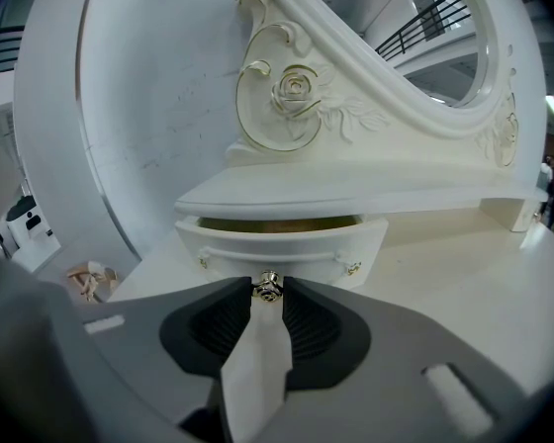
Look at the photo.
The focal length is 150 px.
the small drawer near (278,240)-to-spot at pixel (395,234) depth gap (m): 0.09
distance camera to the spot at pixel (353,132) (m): 0.18
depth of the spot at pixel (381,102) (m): 0.15
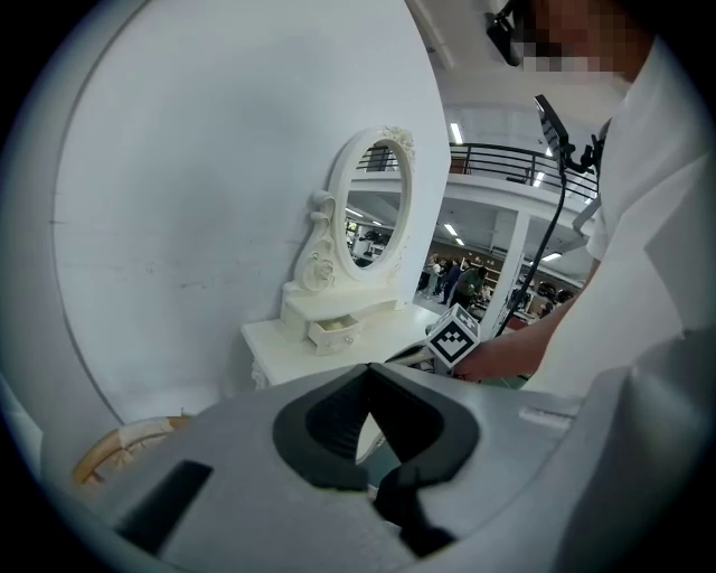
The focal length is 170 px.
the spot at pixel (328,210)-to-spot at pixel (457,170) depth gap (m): 2.40
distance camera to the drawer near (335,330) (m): 0.43
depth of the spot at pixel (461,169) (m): 2.85
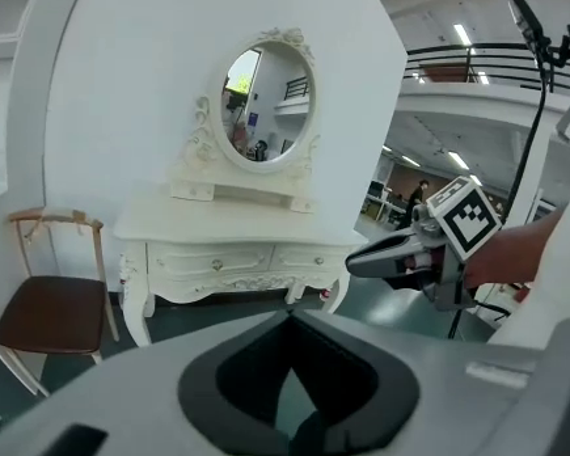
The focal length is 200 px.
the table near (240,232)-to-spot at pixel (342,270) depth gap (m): 0.32
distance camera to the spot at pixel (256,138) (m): 0.98
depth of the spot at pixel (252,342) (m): 0.08
